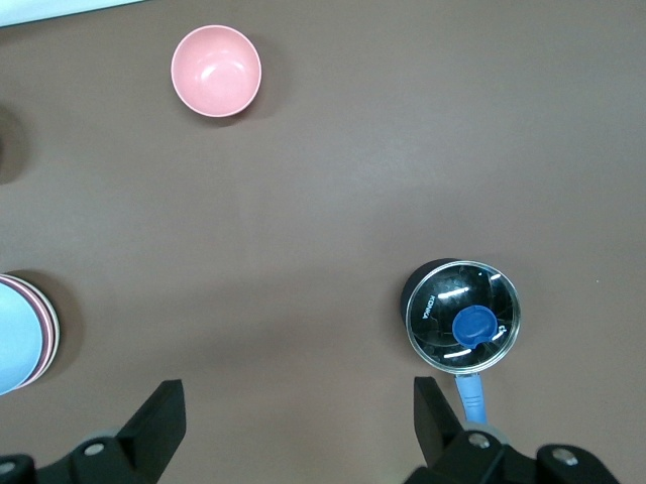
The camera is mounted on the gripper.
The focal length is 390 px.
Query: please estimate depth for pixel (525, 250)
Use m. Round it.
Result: about 0.66 m
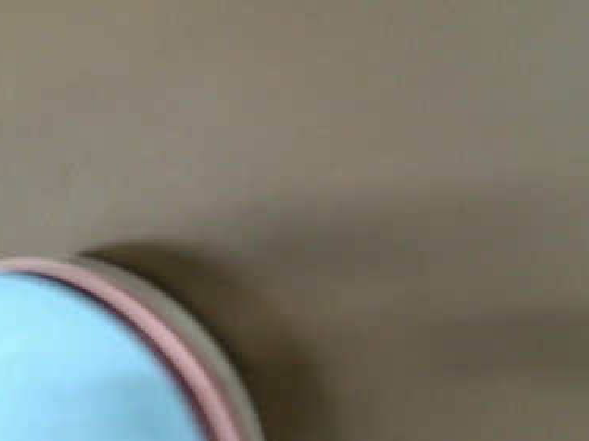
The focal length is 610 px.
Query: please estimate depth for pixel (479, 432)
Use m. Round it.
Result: about 0.24 m
